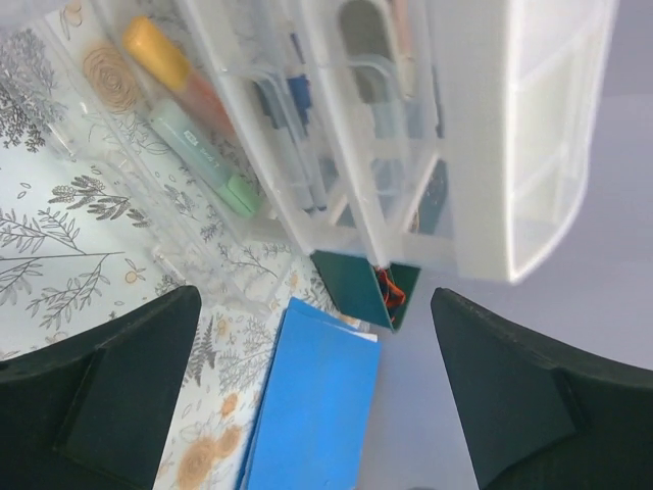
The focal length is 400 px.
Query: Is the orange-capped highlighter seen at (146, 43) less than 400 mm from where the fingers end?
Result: Yes.
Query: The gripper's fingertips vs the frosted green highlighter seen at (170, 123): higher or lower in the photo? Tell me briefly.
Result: The gripper's fingertips are lower in the photo.
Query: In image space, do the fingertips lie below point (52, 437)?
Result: No.
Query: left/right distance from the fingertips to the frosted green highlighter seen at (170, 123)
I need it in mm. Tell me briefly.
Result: Probably 97 mm left.
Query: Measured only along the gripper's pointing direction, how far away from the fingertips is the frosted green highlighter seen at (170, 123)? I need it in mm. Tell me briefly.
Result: 149 mm in the pointing direction.
